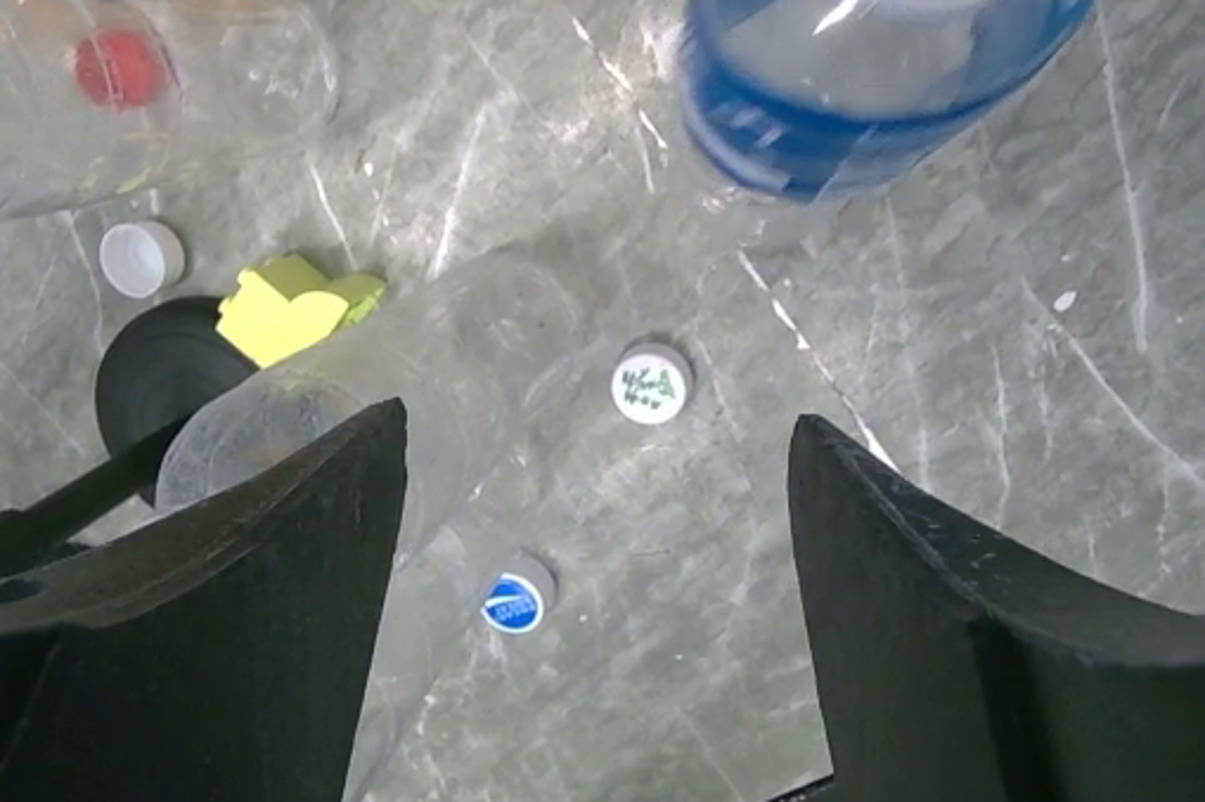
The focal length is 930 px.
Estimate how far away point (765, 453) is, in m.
0.364
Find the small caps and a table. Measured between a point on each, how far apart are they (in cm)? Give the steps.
Small caps: pixel (647, 386), depth ≈ 35.5 cm
Table: pixel (1116, 358), depth ≈ 32.6 cm
Offset in the image plane ≈ 16.6 cm
Depth offset = 35.5 - 32.6 = 2.9 cm
Distance = √(offset in the image plane² + depth offset²) = √(16.6² + 2.9²) = 16.9 cm
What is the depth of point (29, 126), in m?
0.221
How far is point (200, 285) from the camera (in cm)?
39.5
